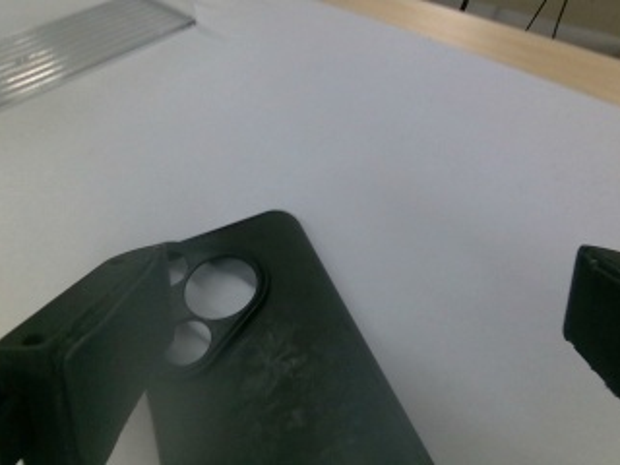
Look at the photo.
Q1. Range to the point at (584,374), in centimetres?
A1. 15.1 cm

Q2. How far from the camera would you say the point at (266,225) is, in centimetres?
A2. 19.0 cm

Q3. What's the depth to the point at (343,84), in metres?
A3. 0.278 m

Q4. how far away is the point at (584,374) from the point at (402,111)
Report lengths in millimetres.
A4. 171 mm

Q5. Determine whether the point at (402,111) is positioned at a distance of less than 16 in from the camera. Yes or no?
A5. yes

